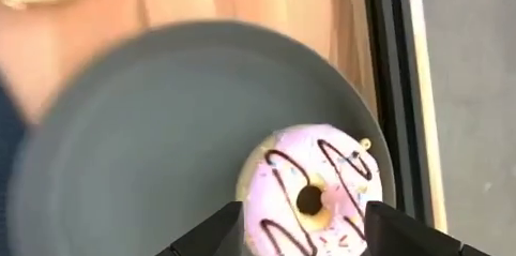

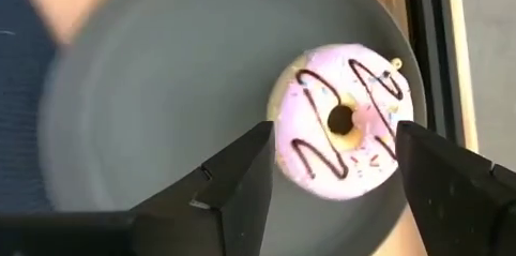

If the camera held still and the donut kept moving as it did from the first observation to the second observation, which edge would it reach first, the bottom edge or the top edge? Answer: the top edge
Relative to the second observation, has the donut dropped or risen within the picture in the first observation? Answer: dropped
